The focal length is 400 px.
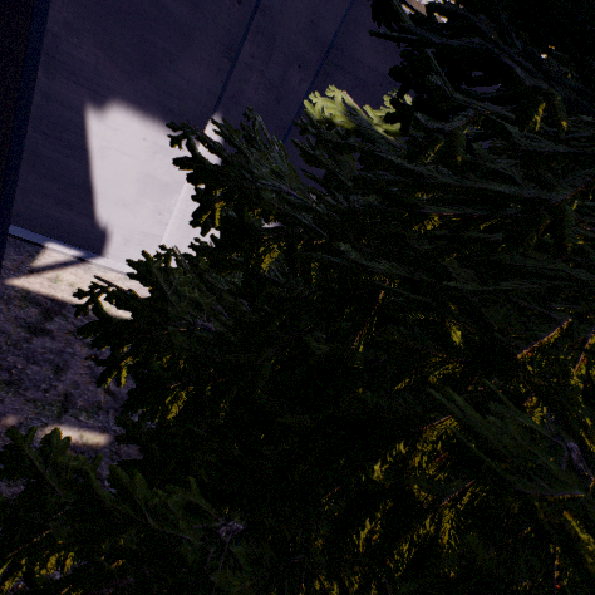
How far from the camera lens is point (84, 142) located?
5411mm

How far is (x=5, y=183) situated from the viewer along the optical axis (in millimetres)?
2127

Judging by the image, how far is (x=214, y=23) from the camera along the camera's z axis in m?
4.76

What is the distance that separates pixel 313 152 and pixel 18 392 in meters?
3.83

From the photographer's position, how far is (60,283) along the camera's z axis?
18.5 ft

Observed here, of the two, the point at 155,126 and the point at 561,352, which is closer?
the point at 561,352

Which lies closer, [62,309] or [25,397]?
[25,397]

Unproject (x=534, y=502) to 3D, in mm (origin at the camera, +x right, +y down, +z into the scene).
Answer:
(370, 318, 617)

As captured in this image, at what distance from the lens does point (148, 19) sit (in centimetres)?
469

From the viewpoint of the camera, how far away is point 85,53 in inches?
190

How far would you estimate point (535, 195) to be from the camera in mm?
1374

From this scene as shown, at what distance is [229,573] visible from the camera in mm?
1516

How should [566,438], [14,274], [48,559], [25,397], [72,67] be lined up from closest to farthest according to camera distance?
[566,438] → [48,559] → [25,397] → [72,67] → [14,274]

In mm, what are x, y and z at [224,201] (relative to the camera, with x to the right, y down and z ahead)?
(-343, -458, 1909)

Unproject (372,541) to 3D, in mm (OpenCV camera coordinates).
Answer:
(367, 1180, 1965)

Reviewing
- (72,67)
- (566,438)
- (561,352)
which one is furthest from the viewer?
(72,67)

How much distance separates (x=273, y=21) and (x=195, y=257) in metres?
3.15

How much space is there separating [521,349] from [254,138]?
1.90 m

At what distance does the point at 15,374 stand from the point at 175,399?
2.99m

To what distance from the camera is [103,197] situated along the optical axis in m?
5.86

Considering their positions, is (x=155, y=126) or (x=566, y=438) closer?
(x=566, y=438)

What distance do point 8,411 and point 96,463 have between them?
159 cm

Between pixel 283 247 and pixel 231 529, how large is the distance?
1.24 m
